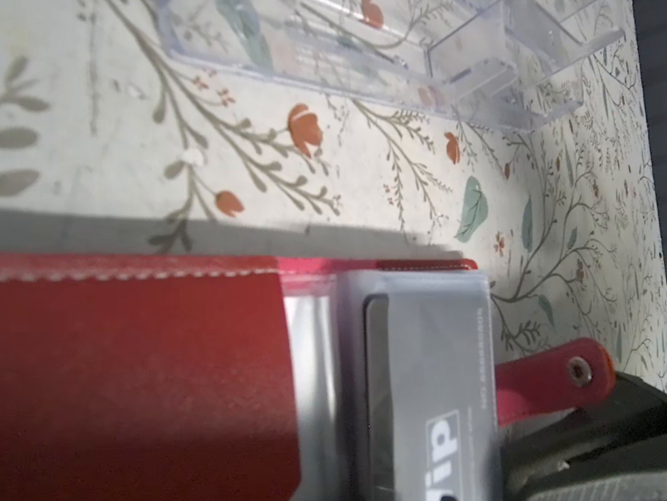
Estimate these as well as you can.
Is point (581, 333) nearer to the camera than point (71, 313), or the other way round? Tell me briefly. -> Point (71, 313) is closer to the camera.
Say how far point (523, 238) is from point (665, 56). No need to be exact. Tell me briefly. -> It's about 61 cm.
Depth estimate for point (665, 56), please. No need to be exact. Tell me briefly. -> Estimated at 61 cm.
Tell me the distance from the viewpoint to point (523, 238). No need to be exact. Tell me briefly. -> Point (523, 238) sits about 22 cm away.
What's the distance from my viewpoint to point (312, 187)? No need to be exact. Tell me briefly. -> Its depth is about 12 cm.
Checking: how far is point (245, 198) from my camera right now? No need to be exact. Tell me briefly. -> Roughly 10 cm.
what's the real distance point (299, 462) to point (71, 313)
No need to be exact. Tell me briefly. -> Looks like 5 cm.
What's the distance from my viewpoint to point (299, 462)? No need to be exact. Tell me briefly. -> About 9 cm from the camera.
